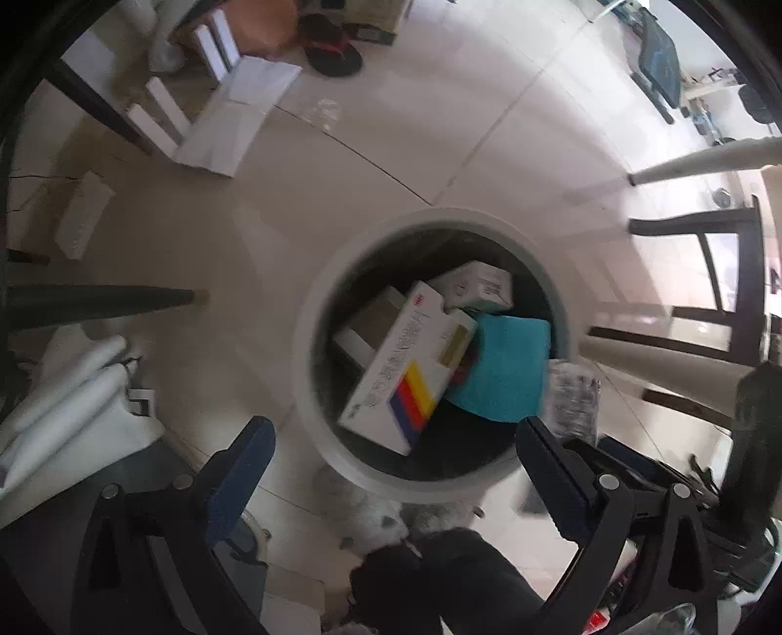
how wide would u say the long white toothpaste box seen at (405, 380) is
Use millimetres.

About 72 mm.

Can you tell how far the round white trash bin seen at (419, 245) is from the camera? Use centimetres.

About 28.4 cm.

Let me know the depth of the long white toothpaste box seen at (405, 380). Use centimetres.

About 27.6 cm.

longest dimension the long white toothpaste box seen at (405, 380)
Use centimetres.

About 13.8 cm.

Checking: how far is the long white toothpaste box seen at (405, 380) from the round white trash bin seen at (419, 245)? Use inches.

About 5.0 in.

